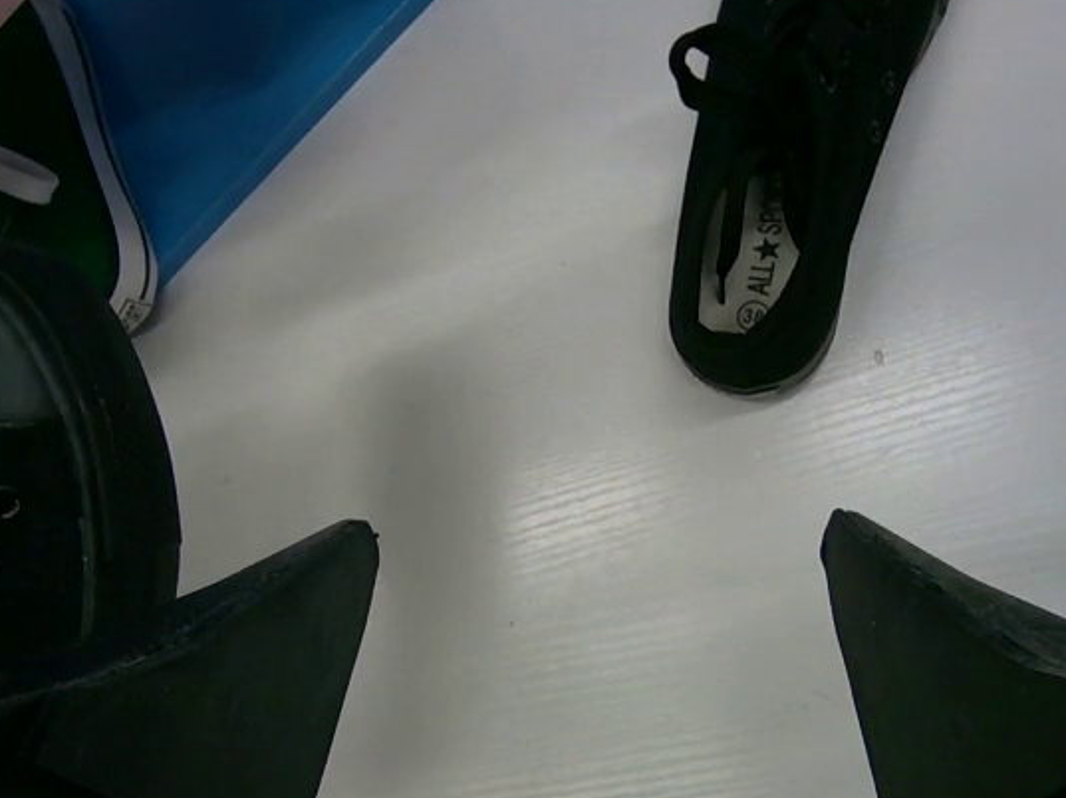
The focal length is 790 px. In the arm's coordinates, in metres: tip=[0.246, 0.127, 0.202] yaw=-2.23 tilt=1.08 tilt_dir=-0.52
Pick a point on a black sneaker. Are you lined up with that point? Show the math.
Black sneaker: at (80, 489)
Spot straight below the gripper: (720, 563)
Offset right in the image ≈ -0.147 m
Offset up in the image ≈ 0.016 m
Image right, in the arm's axes = (cos(yaw), sin(yaw)) = (cos(-2.23), sin(-2.23)) = (-0.612, -0.790)
Image up, in the arm's axes = (-sin(yaw), cos(yaw)) = (0.790, -0.612)
Move = offset right × image right + offset up × image up = -0.147 × (-0.612, -0.790) + 0.016 × (0.790, -0.612) = (0.103, 0.106) m
New position = tip + move = (0.246, 0.127) + (0.103, 0.106) = (0.349, 0.233) m
Distance to move = √(0.103² + 0.106²) = 0.148 m
Lined up (within 0.02 m)? 0.148 ≥ 0.02, so no
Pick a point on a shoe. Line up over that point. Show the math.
Shoe: at (816, 38)
Spot straight below the gripper: (720, 563)
Offset right in the image ≈ 0.049 m
Offset up in the image ≈ 0.173 m
Image right, in the arm's axes = (cos(yaw), sin(yaw)) = (cos(-2.23), sin(-2.23)) = (-0.612, -0.790)
Image up, in the arm's axes = (-sin(yaw), cos(yaw)) = (0.790, -0.612)
Move = offset right × image right + offset up × image up = 0.049 × (-0.612, -0.790) + 0.173 × (0.790, -0.612) = (0.107, -0.145) m
New position = tip + move = (0.246, 0.127) + (0.107, -0.145) = (0.353, -0.018) m
Distance to move = √(0.107² + (-0.145)²) = 0.180 m
Lined up to begin with (within 0.02 m)? 0.180 ≥ 0.02, so no
